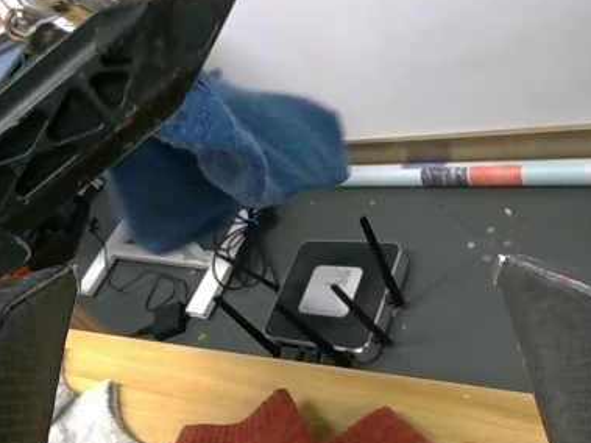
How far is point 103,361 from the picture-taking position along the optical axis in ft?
1.317

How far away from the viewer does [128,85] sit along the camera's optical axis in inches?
4.95

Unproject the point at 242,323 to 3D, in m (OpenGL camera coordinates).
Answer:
(-0.096, -0.181, -1.081)

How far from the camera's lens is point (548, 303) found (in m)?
0.093

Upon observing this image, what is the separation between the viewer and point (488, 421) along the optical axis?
0.261 metres

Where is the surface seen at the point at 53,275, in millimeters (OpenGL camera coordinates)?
(-38, -9, -93)

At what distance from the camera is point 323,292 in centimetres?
113.1

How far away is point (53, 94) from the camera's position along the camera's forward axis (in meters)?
0.122

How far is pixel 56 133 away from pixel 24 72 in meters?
0.014

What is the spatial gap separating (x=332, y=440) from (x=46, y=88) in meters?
0.210

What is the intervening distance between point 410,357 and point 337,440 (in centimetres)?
77.5

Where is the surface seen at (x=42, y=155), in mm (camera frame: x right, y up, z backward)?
(-56, 15, -129)

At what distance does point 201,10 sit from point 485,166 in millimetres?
1117

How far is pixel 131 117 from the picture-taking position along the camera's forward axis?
0.423 feet

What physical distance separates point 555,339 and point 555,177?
1.112 m

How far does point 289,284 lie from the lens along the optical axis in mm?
1189

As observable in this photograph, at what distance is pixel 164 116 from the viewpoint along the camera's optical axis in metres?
0.136
